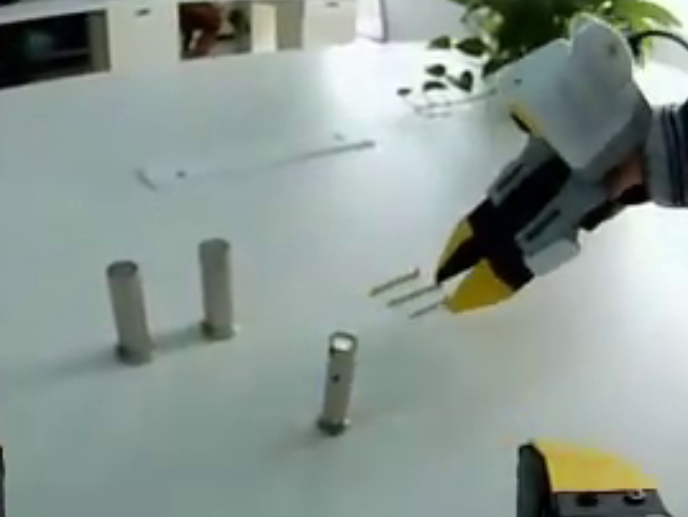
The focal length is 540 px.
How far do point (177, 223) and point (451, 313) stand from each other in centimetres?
25.0

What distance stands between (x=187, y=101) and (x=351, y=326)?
0.582 meters

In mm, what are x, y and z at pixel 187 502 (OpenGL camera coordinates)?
(-71, -121, -238)

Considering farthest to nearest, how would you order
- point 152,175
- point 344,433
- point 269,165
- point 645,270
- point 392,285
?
point 269,165
point 152,175
point 645,270
point 392,285
point 344,433

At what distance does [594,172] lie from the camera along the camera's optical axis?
0.282 m

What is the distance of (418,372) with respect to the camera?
0.336 metres

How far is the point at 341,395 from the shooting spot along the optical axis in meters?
0.274

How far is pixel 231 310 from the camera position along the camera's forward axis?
1.122ft

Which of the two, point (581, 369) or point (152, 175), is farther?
point (152, 175)

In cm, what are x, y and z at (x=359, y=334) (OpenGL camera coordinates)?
(1.1, -5.0, -36.3)

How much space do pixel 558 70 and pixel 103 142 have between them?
573mm

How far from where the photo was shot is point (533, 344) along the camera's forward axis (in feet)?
1.199

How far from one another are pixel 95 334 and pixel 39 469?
0.116 meters

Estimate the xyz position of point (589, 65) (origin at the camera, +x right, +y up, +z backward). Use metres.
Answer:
(0.129, 0.094, -0.245)

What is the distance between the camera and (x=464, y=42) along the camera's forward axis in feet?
2.739

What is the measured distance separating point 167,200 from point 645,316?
0.449 metres

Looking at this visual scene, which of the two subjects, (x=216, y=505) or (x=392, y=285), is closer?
(x=216, y=505)

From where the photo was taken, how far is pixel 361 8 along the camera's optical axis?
3.899 meters

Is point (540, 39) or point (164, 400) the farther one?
point (540, 39)

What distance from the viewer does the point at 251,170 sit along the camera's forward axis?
58.6 cm

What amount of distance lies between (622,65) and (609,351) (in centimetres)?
20.9

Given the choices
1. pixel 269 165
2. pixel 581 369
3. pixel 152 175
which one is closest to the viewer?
pixel 581 369

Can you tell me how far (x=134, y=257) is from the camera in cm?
41.8
